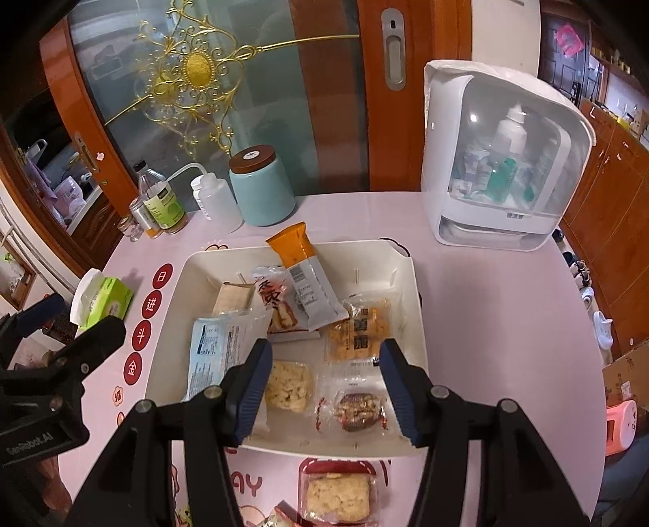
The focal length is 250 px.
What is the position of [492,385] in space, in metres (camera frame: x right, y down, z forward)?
(0.224, 0.142, 0.255)

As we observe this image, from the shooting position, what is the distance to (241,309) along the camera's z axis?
0.353 m

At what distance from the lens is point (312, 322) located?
0.977 ft

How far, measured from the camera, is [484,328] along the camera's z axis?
30.2 centimetres

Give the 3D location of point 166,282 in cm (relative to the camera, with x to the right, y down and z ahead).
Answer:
(-32.0, 0.6, 42.8)

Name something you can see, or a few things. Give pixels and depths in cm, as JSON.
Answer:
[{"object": "tray", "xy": [414, 284], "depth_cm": 26.1}, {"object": "orange pack", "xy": [304, 276], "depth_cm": 29.2}, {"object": "nut pack", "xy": [357, 410], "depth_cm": 24.3}, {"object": "pale crisp pack", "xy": [288, 385], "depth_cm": 26.7}]

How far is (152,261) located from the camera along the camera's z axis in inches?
18.61

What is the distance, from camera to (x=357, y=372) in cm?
27.2

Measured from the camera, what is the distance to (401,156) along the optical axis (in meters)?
0.442

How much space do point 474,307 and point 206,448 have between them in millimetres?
374

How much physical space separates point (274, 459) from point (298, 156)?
1.792ft

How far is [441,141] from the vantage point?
26.3 centimetres

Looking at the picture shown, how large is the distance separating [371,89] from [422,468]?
0.571m

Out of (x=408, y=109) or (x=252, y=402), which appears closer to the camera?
(x=252, y=402)

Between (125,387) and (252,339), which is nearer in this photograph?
(252,339)

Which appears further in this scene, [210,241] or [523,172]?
[210,241]

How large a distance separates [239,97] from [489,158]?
0.440m

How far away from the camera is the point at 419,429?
0.064 metres
